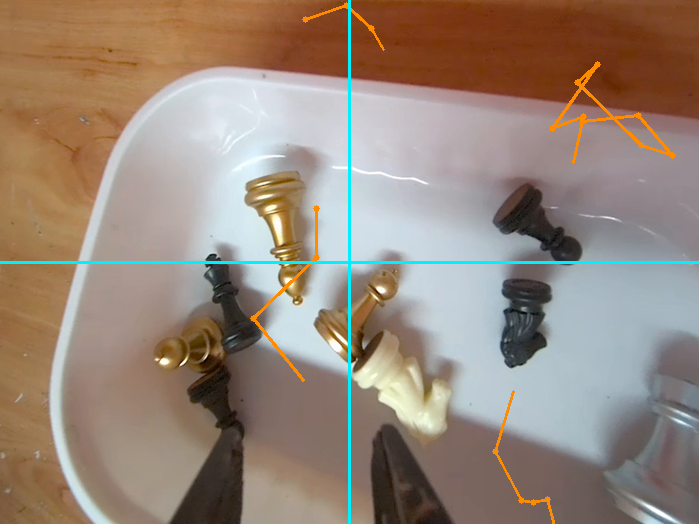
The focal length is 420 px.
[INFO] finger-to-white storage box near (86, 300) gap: 4.7 in.
